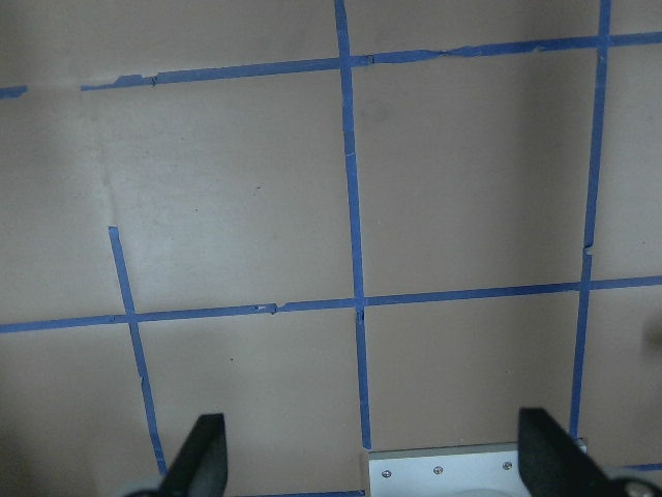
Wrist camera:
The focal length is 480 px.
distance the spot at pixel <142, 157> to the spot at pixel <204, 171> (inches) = 2.4
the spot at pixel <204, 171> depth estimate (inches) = 18.6
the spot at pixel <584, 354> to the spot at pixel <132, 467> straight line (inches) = 21.2
